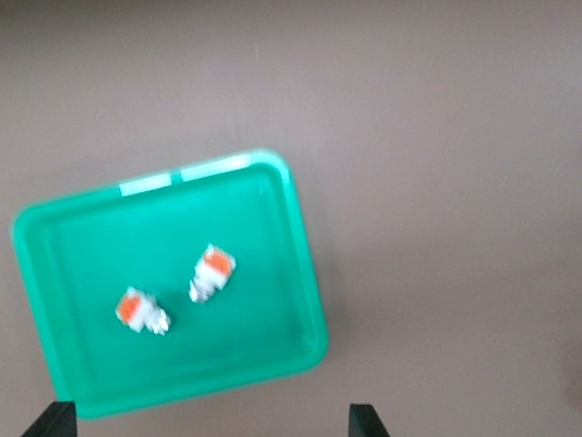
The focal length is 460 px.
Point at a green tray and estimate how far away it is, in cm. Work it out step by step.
Position in the image: (140, 233)
Endpoints: (36, 319), (309, 253)
Apparent span = sqrt((309 - 36)^2 + (319 - 253)^2) = 281 px
Physical span: about 32.8 cm
Depth = focal length * physical span / apparent span = 460 * 32.8 / 281 = 53.7 cm
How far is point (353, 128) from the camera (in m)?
0.55
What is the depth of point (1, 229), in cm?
56.1
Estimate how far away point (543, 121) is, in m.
0.55
